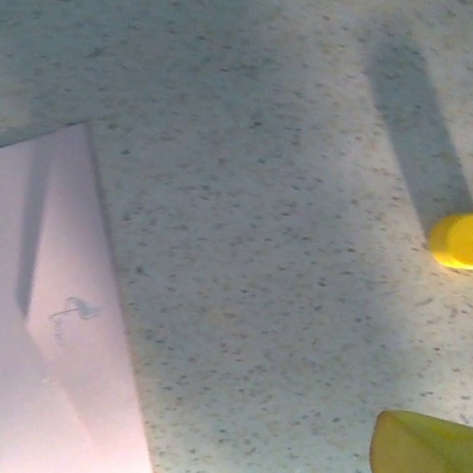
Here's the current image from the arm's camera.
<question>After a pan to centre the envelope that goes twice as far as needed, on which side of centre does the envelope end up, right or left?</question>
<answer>Right.</answer>
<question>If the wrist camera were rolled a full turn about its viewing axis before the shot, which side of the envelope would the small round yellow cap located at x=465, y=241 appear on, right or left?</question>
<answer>Right.</answer>
